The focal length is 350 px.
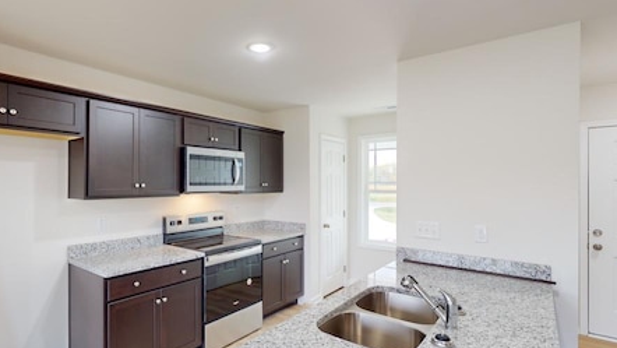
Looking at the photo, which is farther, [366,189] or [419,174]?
[366,189]

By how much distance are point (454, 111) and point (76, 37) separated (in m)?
2.53

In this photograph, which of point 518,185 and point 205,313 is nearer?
point 518,185

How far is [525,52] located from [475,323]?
5.49ft

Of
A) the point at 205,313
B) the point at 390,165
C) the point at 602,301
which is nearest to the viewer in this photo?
the point at 205,313

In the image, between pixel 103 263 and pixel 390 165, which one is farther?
pixel 390 165

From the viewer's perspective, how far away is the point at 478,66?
246 cm

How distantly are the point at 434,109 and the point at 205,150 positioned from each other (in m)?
1.95

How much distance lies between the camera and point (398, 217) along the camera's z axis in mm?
2692

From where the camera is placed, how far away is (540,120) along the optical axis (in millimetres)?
2281

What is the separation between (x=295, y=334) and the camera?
135 centimetres

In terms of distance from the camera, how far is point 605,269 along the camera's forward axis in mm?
3602

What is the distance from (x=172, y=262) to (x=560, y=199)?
8.36 feet

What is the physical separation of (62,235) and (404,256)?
2.54 m

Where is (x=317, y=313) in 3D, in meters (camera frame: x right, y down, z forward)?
(0.03, 0.63, 1.56)

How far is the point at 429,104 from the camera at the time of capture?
8.62 ft

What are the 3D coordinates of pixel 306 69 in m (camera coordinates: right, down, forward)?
(-0.04, -0.85, 2.87)

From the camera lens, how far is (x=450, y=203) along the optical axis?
2.53 m

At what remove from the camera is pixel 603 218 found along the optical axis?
3.62 meters

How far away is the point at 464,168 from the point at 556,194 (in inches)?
19.7

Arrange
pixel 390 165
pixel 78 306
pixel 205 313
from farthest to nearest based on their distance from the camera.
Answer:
pixel 390 165, pixel 205 313, pixel 78 306

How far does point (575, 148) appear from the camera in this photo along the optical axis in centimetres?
220

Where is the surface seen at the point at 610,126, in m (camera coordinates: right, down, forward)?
(2.71, -0.43, 3.61)
